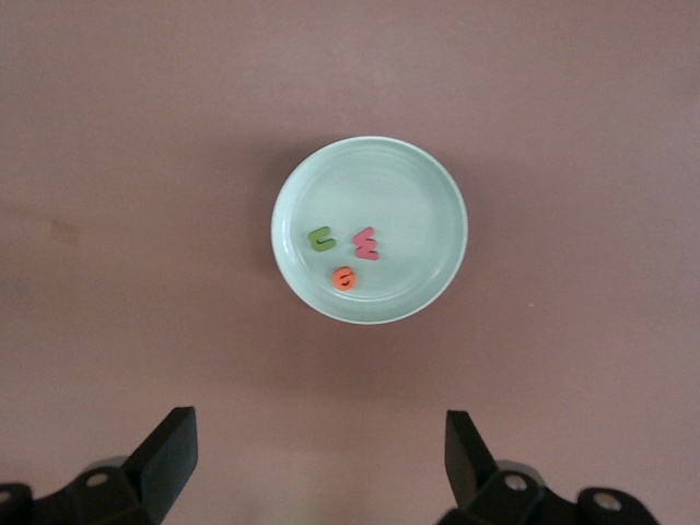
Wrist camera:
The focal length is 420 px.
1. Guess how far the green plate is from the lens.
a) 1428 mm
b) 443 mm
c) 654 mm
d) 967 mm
b)
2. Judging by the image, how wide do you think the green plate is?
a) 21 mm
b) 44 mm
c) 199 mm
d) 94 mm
c)
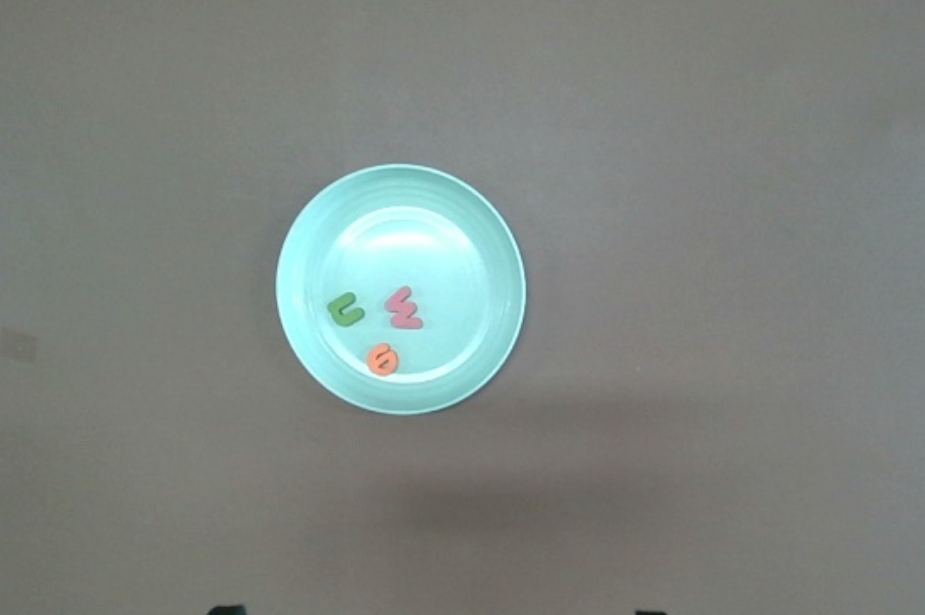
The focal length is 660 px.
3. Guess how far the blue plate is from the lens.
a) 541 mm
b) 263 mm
a)
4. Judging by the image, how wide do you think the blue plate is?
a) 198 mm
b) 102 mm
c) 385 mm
a)
